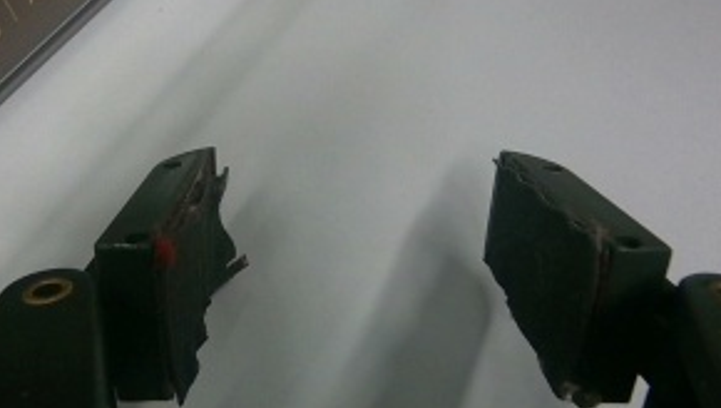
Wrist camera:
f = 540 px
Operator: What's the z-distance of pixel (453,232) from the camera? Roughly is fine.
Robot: Around 5 inches
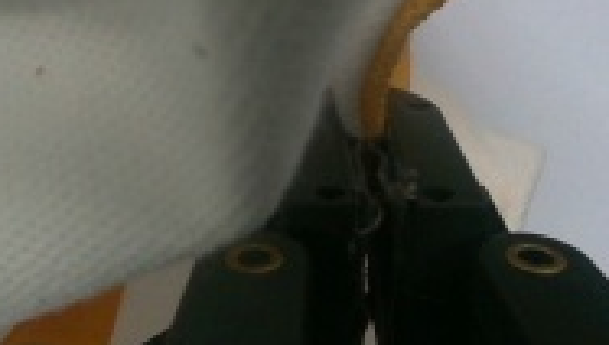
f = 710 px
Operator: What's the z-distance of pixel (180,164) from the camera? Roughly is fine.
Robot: Around 3 inches
